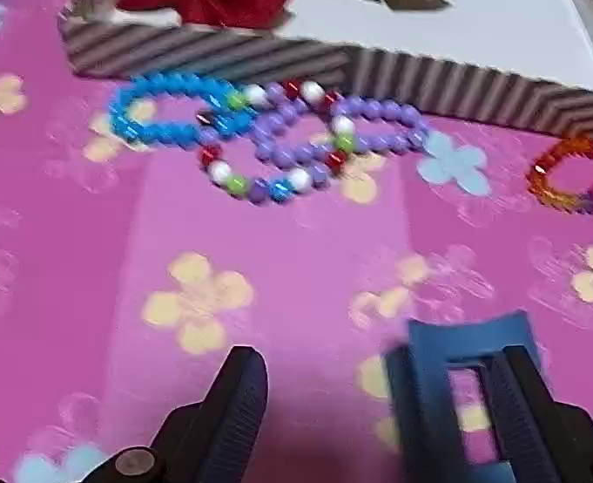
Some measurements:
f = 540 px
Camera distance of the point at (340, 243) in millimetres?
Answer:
Its depth is about 219 mm.
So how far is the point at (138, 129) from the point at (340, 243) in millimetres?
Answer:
Looks like 108 mm.
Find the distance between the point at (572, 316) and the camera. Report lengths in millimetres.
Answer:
Roughly 205 mm from the viewpoint.
